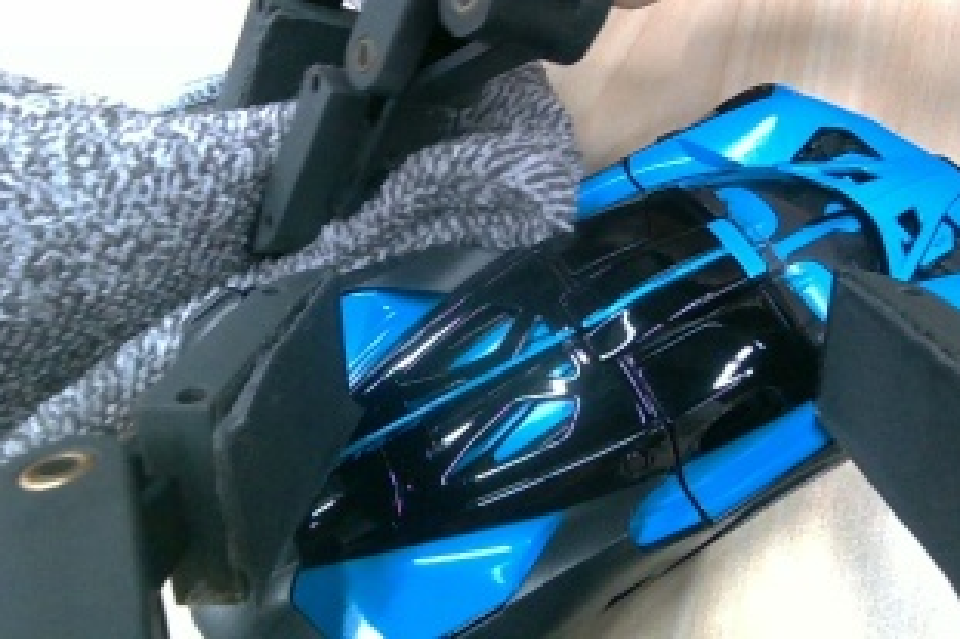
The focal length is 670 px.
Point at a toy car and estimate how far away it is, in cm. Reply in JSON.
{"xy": [584, 368], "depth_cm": 8.9}
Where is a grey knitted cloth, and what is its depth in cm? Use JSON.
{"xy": [63, 202], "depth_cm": 10.5}
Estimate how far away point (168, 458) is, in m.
0.061
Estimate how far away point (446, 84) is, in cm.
10.0
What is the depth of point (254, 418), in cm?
6.5
